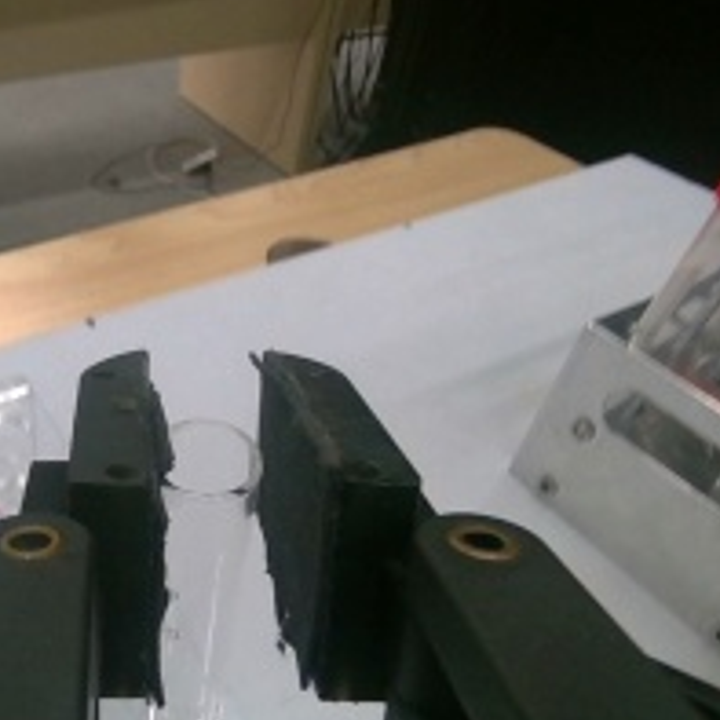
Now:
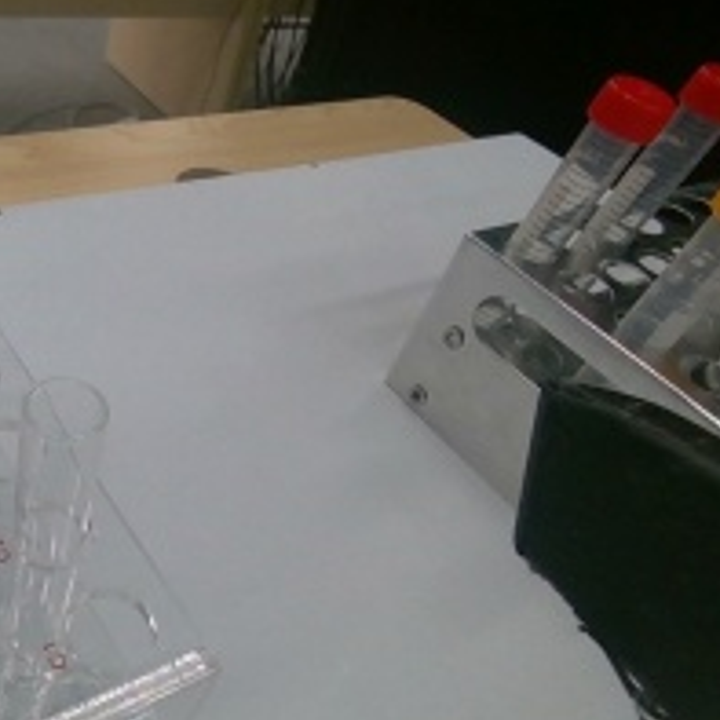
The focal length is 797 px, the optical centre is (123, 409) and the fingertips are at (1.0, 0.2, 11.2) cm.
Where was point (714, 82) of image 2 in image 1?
out of view
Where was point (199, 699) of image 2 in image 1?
out of view
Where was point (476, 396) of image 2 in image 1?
[615, 490]
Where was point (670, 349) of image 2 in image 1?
out of view
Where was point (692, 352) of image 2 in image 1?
out of view
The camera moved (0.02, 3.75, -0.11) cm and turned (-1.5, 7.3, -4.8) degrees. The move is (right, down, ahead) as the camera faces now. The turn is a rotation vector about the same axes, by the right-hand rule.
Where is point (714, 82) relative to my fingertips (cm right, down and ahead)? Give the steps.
In image 1: out of view, so can't triangulate
Depth ≈ 25.2 cm
Right of the camera ≈ 18.9 cm
Down from the camera ≈ -10.5 cm
From the fingertips = (right, down, depth) - fingertips = (18.9, -10.5, 25.2) - (1.0, 0.2, 11.2) = (17.9, -10.7, 14.0) cm
Would closing now pinch that exact spot? no
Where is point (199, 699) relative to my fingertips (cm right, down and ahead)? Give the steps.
In image 1: out of view, so can't triangulate
Depth ≈ 15.1 cm
Right of the camera = (x - centre x) · depth / focal length = (199 - 123) · 15.1 / 797 = 1.4 cm
Down from the camera = (y - centre y) · depth / focal length = (699 - 409) · 15.1 / 797 = 5.5 cm
From the fingertips = (right, down, depth) - fingertips = (1.4, 5.5, 15.1) - (1.0, 0.2, 11.2) = (0.4, 5.3, 3.9) cm
Would closing now pinch that exact spot? no
